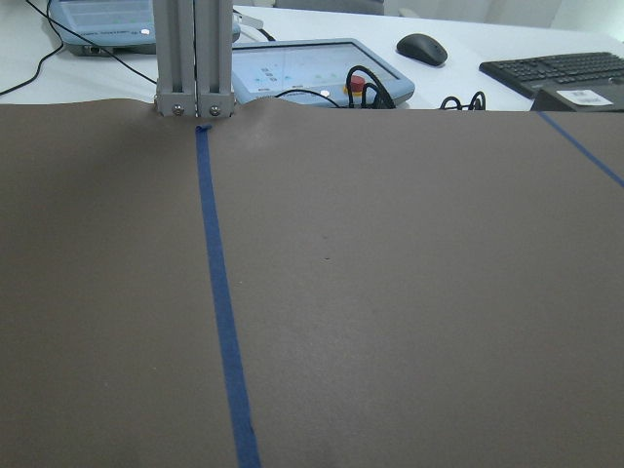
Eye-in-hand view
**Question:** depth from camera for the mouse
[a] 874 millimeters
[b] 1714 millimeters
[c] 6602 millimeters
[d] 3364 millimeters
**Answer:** [a]

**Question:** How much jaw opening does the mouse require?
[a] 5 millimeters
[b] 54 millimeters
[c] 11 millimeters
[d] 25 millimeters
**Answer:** [b]

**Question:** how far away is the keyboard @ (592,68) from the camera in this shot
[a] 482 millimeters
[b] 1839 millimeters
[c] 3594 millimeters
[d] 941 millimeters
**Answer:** [d]

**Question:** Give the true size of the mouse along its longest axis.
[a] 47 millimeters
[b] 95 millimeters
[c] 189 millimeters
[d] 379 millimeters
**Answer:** [b]

